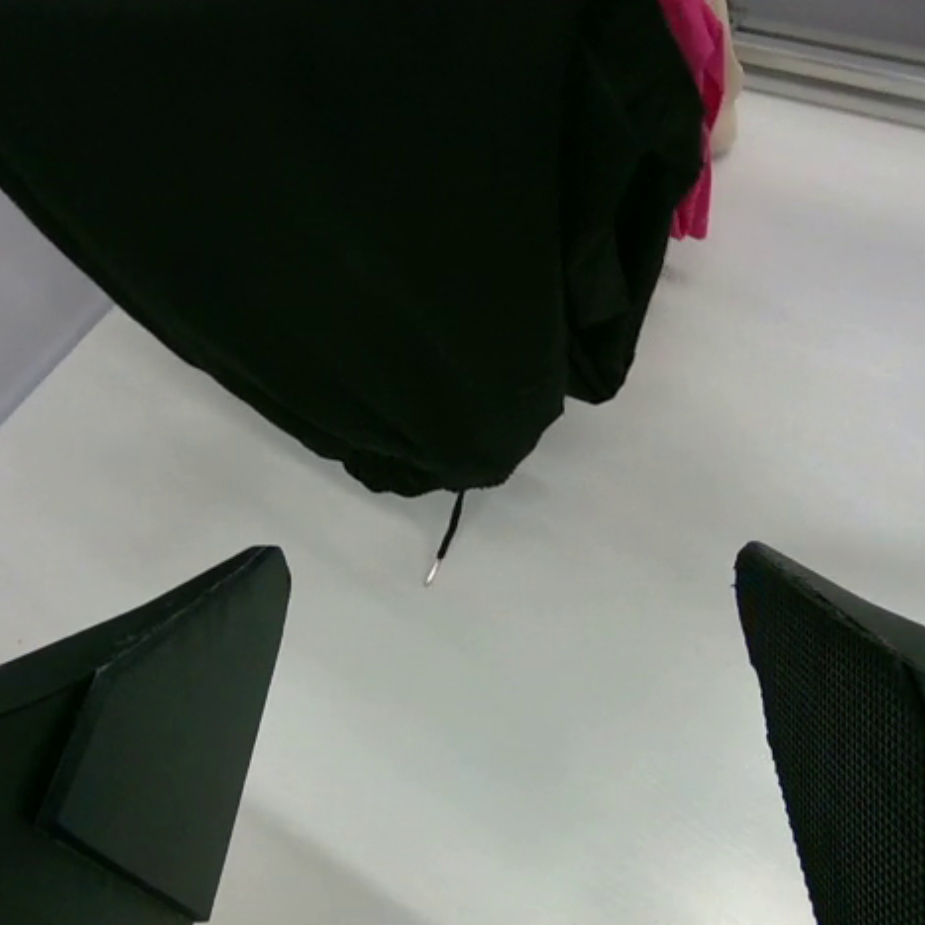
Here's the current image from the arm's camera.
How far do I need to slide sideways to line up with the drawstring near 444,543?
1.6 in left to line up with the drawstring near 444,543.

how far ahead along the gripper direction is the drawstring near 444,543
8.2 in from the fingertips.

